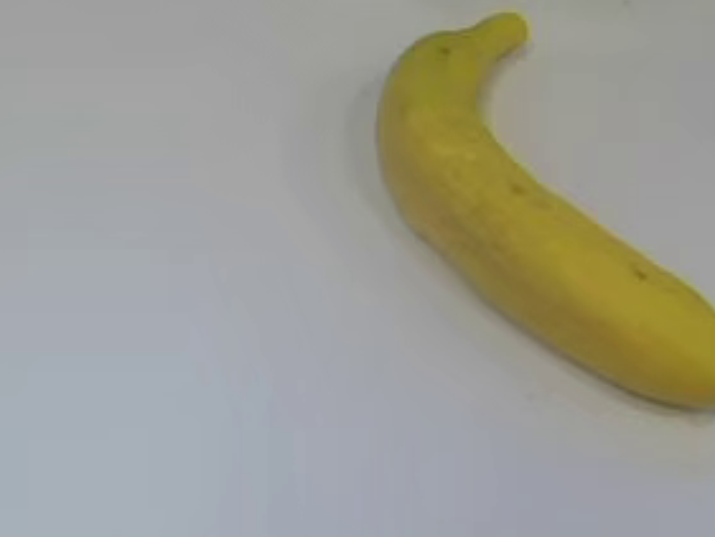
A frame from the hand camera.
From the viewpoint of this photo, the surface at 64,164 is 49.1 centimeters away.
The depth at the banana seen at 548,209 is 43.1 centimeters.
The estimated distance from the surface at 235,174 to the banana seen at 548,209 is 12.7 centimeters.
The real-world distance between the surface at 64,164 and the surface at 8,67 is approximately 6.6 centimeters.
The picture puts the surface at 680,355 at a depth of 40.4 centimeters.
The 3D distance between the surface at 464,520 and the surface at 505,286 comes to 8.2 centimeters.
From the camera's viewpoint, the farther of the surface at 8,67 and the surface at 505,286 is the surface at 8,67.
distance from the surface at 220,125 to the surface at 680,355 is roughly 20.5 centimeters
